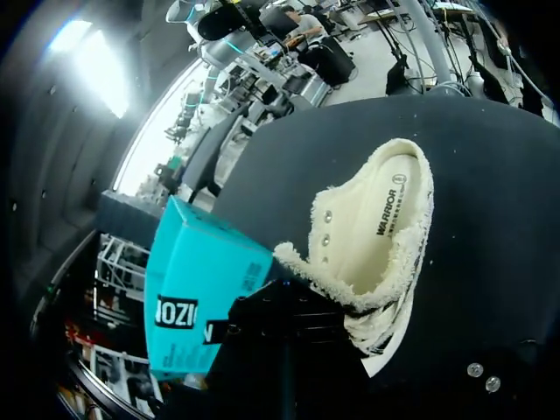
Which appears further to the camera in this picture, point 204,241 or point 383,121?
point 383,121

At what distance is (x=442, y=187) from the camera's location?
0.498 ft

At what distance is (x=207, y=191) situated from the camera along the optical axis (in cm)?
120.7

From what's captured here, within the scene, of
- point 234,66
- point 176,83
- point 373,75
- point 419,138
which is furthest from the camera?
point 176,83

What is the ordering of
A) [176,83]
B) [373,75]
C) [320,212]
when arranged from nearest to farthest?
[320,212], [373,75], [176,83]

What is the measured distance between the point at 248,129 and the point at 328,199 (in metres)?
1.287

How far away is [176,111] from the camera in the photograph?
3702 mm

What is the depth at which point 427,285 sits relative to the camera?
133 millimetres

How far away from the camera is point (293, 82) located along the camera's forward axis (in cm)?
160.4

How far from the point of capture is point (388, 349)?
0.114 metres

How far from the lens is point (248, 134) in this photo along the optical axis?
1260 mm

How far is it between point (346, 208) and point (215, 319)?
0.824ft

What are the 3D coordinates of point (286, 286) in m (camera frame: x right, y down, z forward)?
(0.000, 0.041, 0.102)

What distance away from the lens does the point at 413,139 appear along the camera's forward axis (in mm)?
196

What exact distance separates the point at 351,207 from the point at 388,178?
0.066 metres

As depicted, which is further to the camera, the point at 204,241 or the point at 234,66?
the point at 234,66

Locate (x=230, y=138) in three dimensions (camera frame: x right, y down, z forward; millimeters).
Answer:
(-372, -513, 1119)

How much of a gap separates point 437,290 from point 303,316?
14.8cm

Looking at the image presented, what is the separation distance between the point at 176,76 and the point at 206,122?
5.767 feet

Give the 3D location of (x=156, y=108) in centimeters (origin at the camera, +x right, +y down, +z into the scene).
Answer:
(-341.6, -282.6, 332.5)

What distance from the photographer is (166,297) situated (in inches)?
7.52

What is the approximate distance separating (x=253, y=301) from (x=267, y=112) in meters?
3.380

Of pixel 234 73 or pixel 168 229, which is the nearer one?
pixel 168 229
